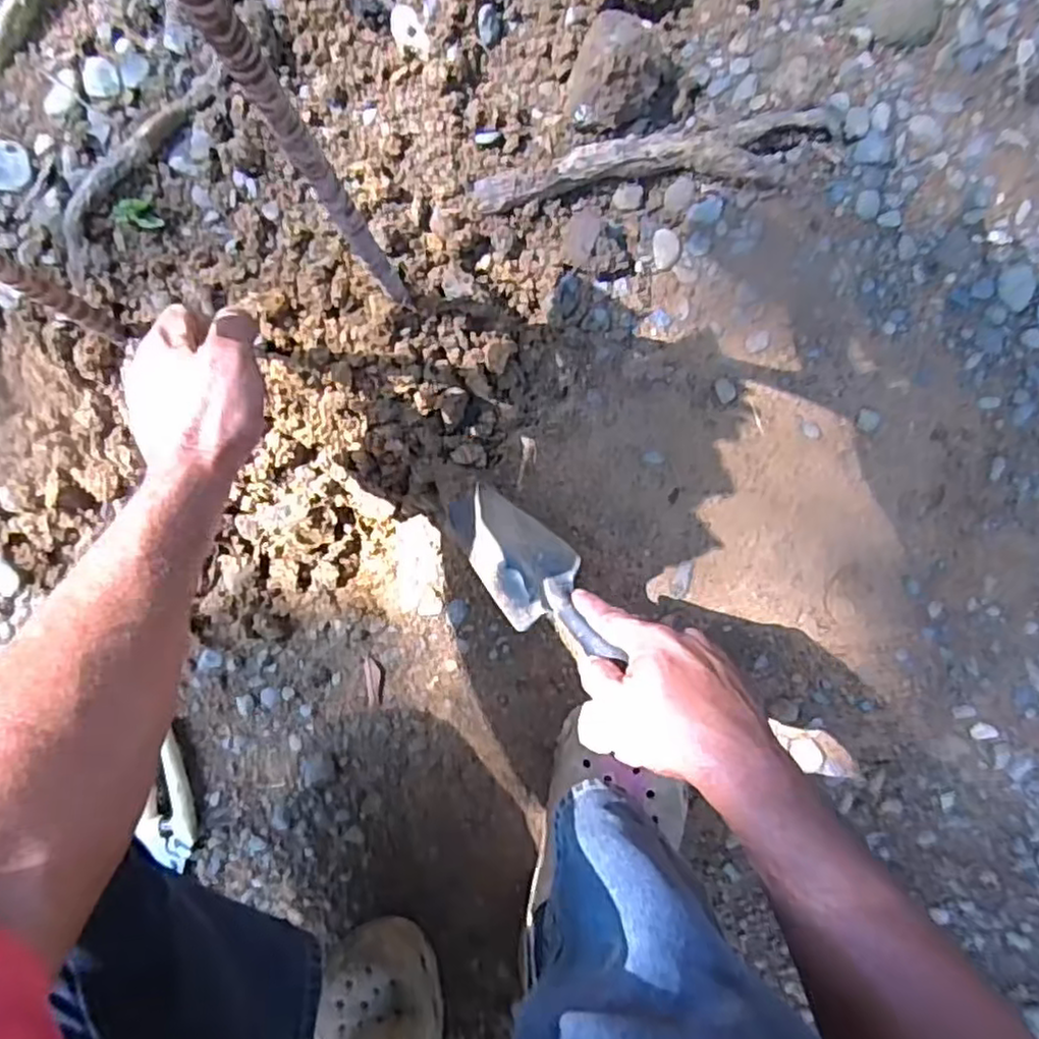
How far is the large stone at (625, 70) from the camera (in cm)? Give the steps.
Edges: (614, 9), (614, 129)
Actual span: about 8.7 cm
Span in the image = 129 - 9 = 120 px
Focal length: about 710 px
Distance from the camera = focal length * actual span / span in the image = 710 * 8.7 / 120 = 51.5 cm
